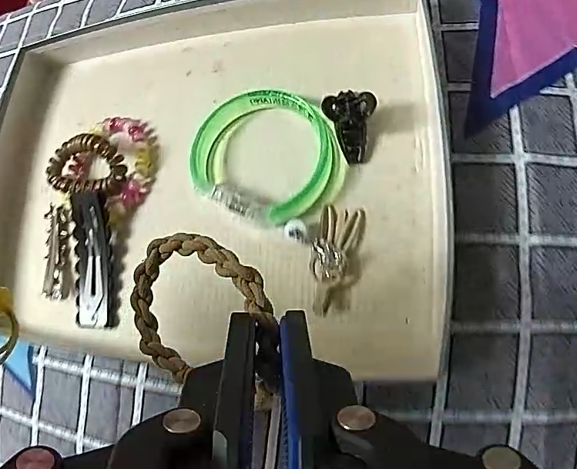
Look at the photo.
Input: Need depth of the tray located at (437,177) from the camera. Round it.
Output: approx. 21 cm
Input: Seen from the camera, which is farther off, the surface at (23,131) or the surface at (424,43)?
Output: the surface at (23,131)
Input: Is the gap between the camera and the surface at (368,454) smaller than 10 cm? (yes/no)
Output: yes
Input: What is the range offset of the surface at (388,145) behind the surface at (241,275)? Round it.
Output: approx. 11 cm
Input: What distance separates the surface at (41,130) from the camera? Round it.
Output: approx. 31 cm
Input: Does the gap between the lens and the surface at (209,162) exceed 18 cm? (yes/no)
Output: yes
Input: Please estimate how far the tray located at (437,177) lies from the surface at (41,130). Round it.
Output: approx. 28 cm
